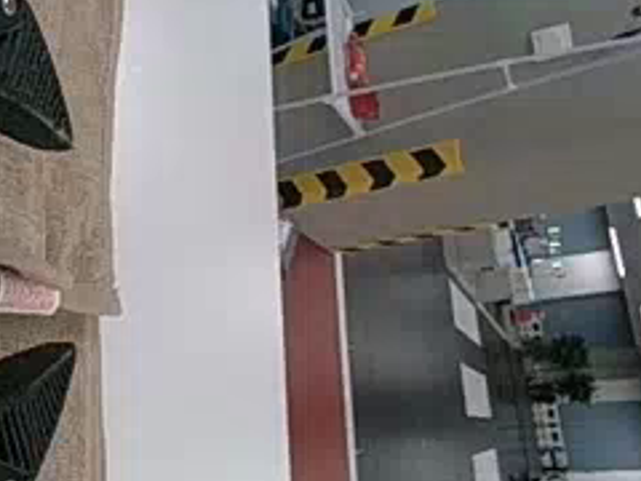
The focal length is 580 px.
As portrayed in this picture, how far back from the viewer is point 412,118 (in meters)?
2.12

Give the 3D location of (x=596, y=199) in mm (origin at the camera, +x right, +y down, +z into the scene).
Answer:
(1171, -176, 2541)

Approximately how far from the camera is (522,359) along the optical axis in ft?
46.32

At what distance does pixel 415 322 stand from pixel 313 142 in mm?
2778

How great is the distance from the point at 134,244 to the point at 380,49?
217.9cm

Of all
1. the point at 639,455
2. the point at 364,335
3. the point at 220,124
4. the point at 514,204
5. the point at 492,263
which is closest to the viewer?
the point at 220,124

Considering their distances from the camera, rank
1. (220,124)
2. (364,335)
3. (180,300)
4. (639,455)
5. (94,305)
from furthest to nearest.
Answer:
(639,455) > (364,335) > (220,124) > (180,300) > (94,305)

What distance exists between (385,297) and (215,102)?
367.9 centimetres

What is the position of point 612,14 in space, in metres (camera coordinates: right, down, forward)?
(0.979, -0.760, 2.007)

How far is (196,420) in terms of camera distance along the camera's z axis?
354 mm

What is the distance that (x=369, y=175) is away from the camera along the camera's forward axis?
2230 mm

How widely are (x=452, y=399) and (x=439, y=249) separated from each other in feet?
5.46

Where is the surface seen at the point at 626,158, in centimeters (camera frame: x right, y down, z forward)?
(110.6, -29.6, 217.2)

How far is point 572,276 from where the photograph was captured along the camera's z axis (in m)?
13.27

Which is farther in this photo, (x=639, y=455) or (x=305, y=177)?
(x=639, y=455)

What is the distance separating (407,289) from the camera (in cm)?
470.6

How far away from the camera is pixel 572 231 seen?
1341.1cm

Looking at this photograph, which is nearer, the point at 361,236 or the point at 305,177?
the point at 305,177

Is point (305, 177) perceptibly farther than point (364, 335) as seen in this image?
No

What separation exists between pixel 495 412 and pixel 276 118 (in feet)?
23.50

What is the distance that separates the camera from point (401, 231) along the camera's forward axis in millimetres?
2782

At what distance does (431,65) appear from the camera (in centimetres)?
223.6

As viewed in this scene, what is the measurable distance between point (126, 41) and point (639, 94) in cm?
194.0
